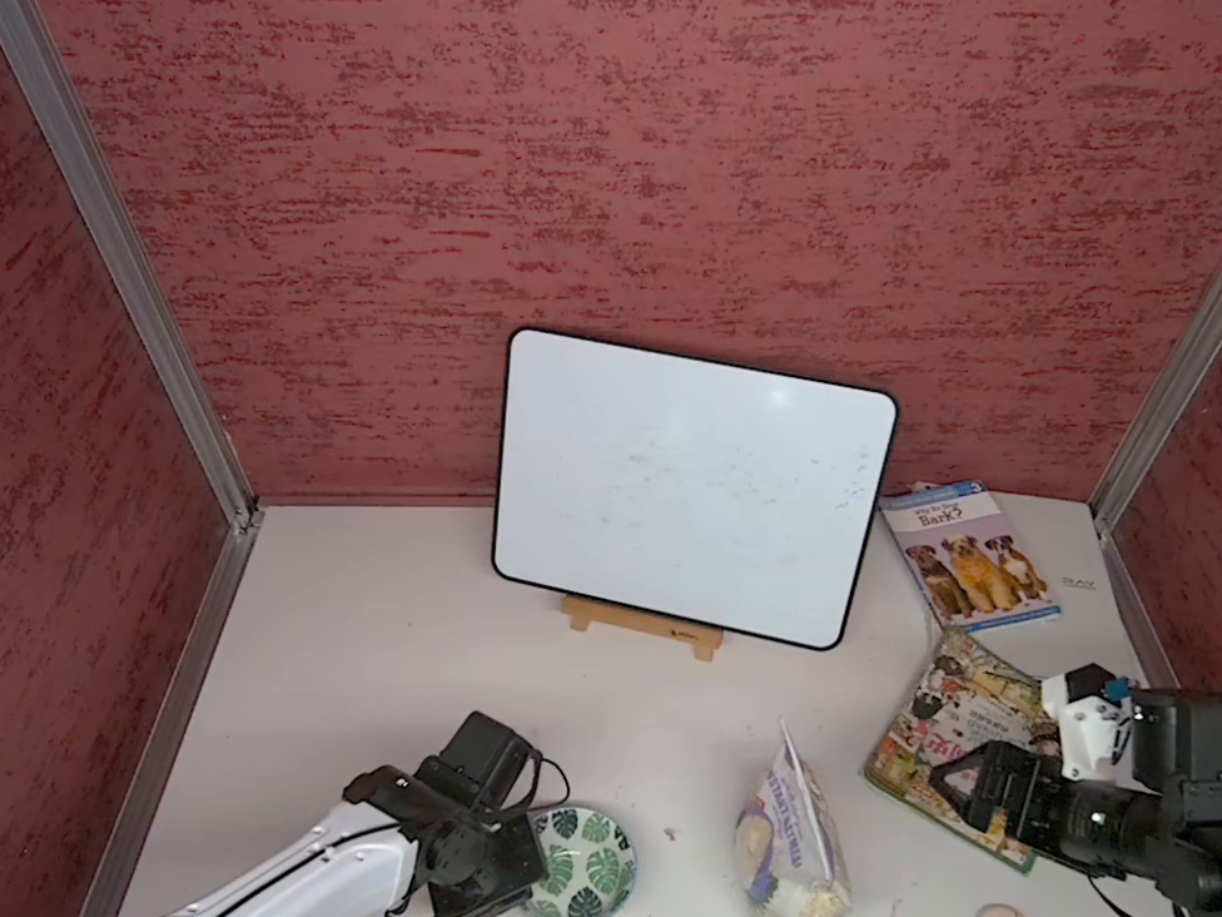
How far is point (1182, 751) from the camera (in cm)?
56.0
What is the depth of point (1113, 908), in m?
0.634
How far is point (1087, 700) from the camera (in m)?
0.674
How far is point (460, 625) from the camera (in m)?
1.104
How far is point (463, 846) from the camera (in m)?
0.647
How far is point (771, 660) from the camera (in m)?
1.075
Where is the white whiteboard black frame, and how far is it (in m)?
(729, 504), 0.975 m
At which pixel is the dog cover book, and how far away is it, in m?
(975, 574), 1.131 m
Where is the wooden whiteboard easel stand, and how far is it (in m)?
(706, 644), 1.051 m
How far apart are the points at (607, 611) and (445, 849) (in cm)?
46.7
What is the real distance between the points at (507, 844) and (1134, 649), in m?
0.797
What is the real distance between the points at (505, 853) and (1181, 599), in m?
0.880
